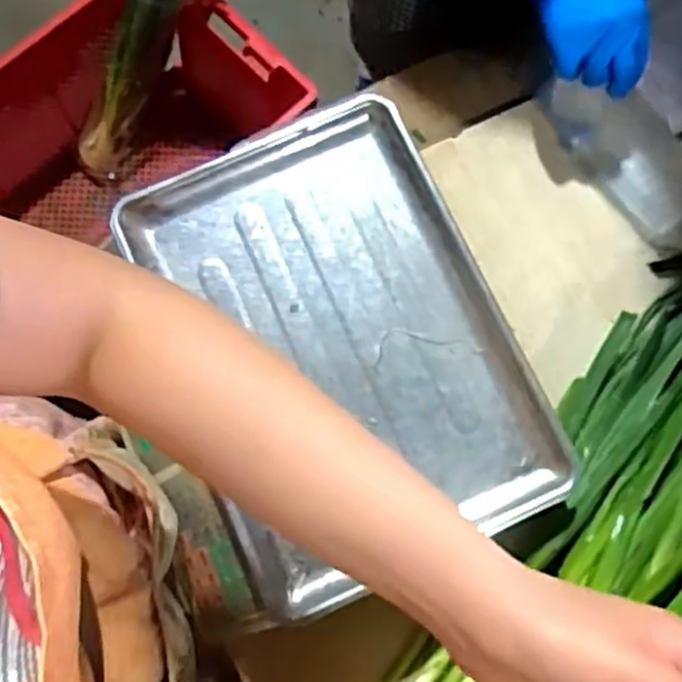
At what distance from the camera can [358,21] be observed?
957 millimetres

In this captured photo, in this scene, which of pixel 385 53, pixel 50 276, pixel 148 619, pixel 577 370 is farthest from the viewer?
pixel 385 53

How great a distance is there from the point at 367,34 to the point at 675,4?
354mm

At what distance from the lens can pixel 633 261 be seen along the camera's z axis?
73.9 centimetres

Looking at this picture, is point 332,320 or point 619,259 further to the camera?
point 619,259

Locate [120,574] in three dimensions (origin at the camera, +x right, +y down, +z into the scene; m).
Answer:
(-0.140, 0.145, 0.491)

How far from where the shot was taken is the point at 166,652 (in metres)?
0.524

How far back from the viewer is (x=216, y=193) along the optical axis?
60.0cm

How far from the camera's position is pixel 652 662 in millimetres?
289

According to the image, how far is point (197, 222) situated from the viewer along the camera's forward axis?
59.8cm

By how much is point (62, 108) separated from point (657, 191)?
1.199 meters

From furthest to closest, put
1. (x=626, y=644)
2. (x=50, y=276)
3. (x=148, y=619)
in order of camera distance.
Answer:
(x=148, y=619) → (x=50, y=276) → (x=626, y=644)

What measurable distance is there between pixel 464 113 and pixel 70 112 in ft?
3.350

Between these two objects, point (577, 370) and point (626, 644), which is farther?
point (577, 370)

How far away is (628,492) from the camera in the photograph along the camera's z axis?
1.992 feet

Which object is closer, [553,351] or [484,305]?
[484,305]

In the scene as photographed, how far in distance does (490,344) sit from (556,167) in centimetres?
26.5

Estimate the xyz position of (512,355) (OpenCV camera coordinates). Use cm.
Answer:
(12.8, 0.9, 58.5)

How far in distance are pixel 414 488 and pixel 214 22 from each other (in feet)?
3.918

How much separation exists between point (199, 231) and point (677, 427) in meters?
0.406

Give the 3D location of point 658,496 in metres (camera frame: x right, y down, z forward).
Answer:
(0.236, 0.114, 0.596)

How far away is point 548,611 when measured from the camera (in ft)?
0.995

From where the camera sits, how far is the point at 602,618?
304 millimetres
